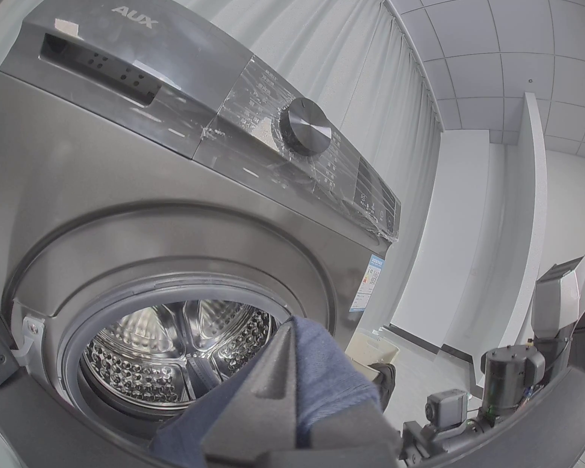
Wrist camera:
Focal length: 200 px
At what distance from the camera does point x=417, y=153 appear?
62.5 in

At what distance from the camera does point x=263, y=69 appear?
5.9 in

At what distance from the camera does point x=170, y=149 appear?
4.9 in

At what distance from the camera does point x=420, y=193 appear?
71.4 in

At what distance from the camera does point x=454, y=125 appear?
78.8 in

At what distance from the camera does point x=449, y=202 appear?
78.1 in

